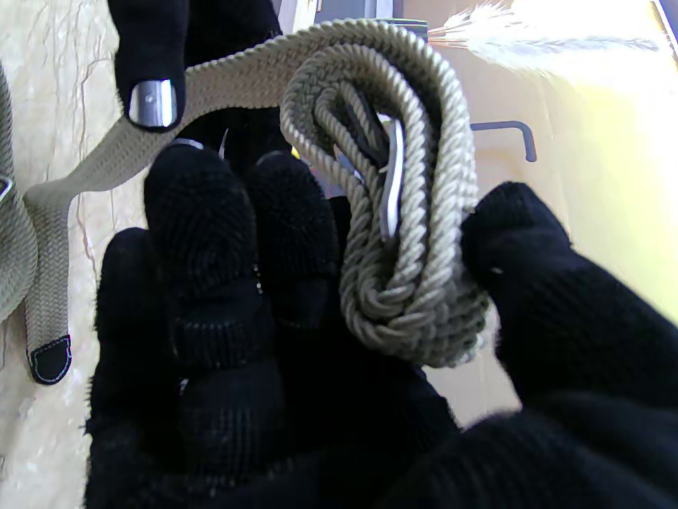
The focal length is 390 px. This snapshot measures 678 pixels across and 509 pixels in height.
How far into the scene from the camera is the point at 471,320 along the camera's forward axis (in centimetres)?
8.9

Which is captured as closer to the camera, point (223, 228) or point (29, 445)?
point (223, 228)

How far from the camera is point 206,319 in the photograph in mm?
69

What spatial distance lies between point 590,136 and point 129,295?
548 millimetres

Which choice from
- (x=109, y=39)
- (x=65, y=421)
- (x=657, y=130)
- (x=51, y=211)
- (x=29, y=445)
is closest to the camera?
(x=51, y=211)

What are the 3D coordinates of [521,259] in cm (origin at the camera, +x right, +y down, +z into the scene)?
(3.5, 0.1, 7.6)

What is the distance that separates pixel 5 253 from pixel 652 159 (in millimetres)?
625

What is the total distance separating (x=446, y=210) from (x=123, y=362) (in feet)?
0.272

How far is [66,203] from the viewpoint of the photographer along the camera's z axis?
0.851 ft

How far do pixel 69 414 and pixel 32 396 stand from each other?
1.93 inches

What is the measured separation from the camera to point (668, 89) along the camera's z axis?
1.612 feet

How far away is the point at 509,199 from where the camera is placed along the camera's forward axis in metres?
0.087

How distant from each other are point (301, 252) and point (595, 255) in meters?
0.424

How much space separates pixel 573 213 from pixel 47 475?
57.0 centimetres

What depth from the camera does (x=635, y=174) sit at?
0.451 meters

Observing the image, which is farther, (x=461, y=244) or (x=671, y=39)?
(x=671, y=39)

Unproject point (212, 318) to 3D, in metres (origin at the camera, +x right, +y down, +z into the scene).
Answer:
(-0.023, 0.012, 0.070)

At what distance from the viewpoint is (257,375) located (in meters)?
0.074

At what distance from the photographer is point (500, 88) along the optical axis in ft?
1.743

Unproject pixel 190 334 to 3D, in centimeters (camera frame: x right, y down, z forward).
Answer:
(-2.7, 1.5, 6.9)

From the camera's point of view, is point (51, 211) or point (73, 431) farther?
point (73, 431)

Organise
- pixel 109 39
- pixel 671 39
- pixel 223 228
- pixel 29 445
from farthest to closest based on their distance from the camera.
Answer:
pixel 671 39
pixel 109 39
pixel 29 445
pixel 223 228

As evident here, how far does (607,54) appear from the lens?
20.76 inches
